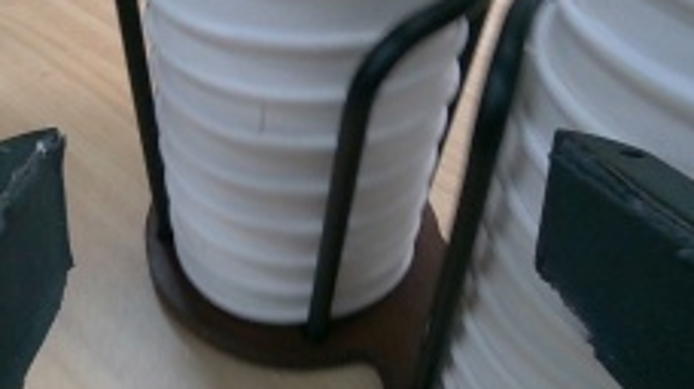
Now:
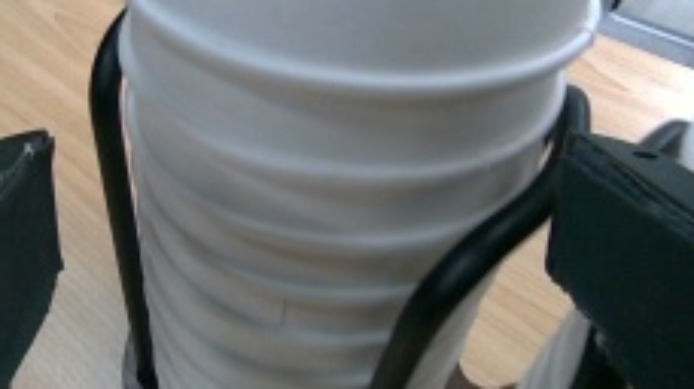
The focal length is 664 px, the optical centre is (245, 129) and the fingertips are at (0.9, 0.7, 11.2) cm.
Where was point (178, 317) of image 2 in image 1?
[184, 163]
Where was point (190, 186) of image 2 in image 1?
[185, 9]
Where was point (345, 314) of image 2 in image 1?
[309, 110]
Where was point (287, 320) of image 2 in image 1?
[265, 122]
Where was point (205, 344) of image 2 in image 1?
[206, 180]
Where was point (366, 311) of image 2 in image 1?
[325, 110]
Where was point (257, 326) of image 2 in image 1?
[243, 143]
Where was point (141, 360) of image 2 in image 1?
[160, 220]
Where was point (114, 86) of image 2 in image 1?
out of view
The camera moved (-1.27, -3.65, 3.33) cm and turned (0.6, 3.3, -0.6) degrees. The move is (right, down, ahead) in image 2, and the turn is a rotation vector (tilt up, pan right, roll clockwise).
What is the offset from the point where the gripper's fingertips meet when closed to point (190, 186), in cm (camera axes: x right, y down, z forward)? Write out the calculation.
Match in image 1: (185, 9)
Lens distortion: small
Without the rotation = (185, 9) rotated by (-0.6, -3.3, 0.6) degrees = (148, 15)
Disparity in y = 15 − 186 = -171 px
Pixels from centre = 15 − 129 = -114 px
Depth = (focal length × move down − pixels from centre × move ahead) / disparity = (664 × (-3.65) − (-114) × 3.33) / (-171) = (-2423.6 − (-379.62)) / (-171) = -2043.98 / (-171) = 12.0 cm
Right of the camera = (x − centre x) × depth / focal length = (190 − 245) × 12.0 / 664 = -1.0 cm
Down from the camera = (y − centre y) × depth / focal length = (186 − 129) × 12.0 / 664 = 1.0 cm
Offset = (right, down, depth) − fingertips = (-1.0, 1.0, 12.0) − (0.9, 0.7, 11.2) = (-1.9, 0.3, 0.8) cm
Would closing now pinch that exact spot? maybe
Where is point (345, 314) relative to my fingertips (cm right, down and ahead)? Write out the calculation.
Match in image 1: (309, 110)
Lens distortion: small
Without the rotation = (309, 110) rotated by (-0.6, -3.3, 0.6) degrees = (271, 117)
Disparity in y = 117 − 314 = -197 px
Pixels from centre = 117 − 129 = -12 px
Depth = (focal length × move down − pixels from centre × move ahead) / disparity = (664 × (-3.65) − (-12) × 3.33) / (-197) = (-2423.6 − (-39.96)) / (-197) = -2383.64 / (-197) = 12.1 cm
Right of the camera = (x − centre x) × depth / focal length = (345 − 245) × 12.1 / 664 = 1.8 cm
Down from the camera = (y − centre y) × depth / focal length = (314 − 129) × 12.1 / 664 = 3.4 cm
Offset = (right, down, depth) − fingertips = (1.8, 3.4, 12.1) − (0.9, 0.7, 11.2) = (0.9, 2.7, 0.9) cm
Would closing now pinch that exact spot? no
